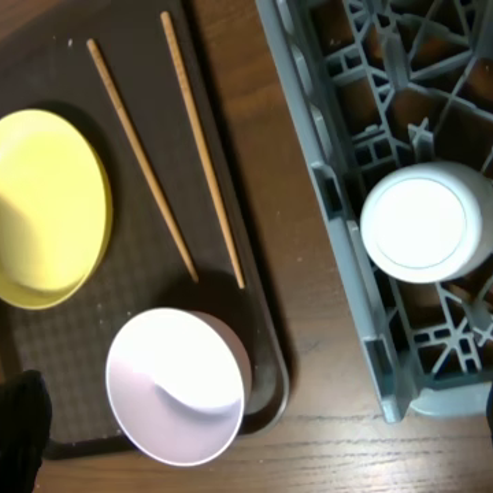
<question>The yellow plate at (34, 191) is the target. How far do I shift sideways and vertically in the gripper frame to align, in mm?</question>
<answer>It's 222 mm left and 61 mm down.</answer>
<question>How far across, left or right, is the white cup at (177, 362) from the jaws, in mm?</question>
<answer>Maybe 72 mm left.</answer>
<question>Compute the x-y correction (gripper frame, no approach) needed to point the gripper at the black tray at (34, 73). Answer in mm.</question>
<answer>Move 221 mm left and 45 mm up.</answer>
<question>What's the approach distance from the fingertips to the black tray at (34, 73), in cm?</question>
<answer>Estimated 38.5 cm.</answer>
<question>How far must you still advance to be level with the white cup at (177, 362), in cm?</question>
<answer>I'd say 23.0 cm.</answer>
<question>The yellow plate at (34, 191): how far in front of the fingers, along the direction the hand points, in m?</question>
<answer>0.341 m from the fingertips.</answer>
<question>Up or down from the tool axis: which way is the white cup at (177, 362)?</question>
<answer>It's down.</answer>
